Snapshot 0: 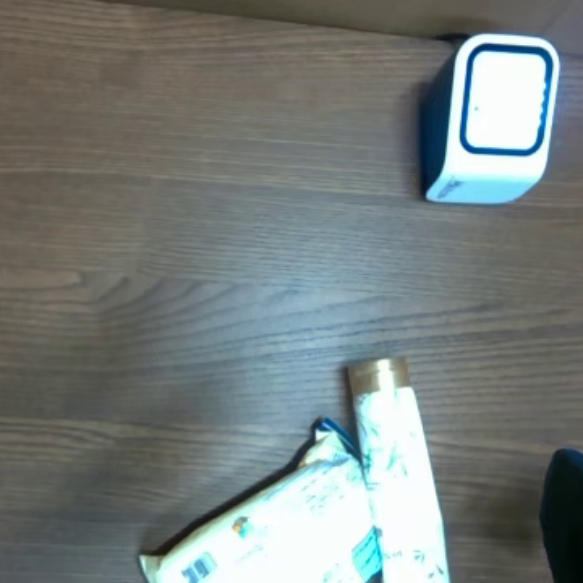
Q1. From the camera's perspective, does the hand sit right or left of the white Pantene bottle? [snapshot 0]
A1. left

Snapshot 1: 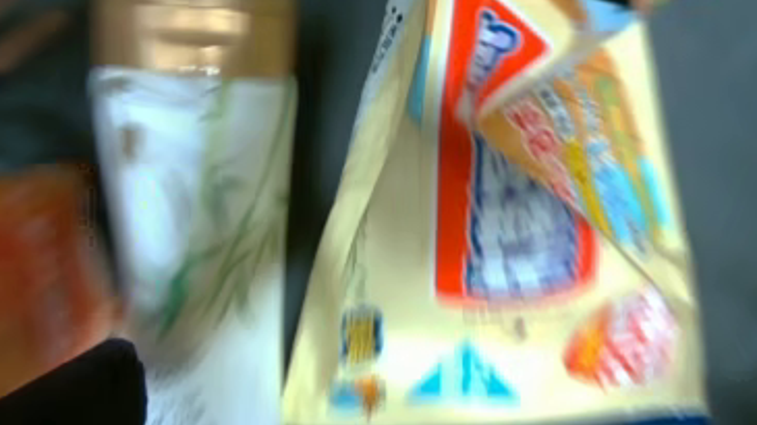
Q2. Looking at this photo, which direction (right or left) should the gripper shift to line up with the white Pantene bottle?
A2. left

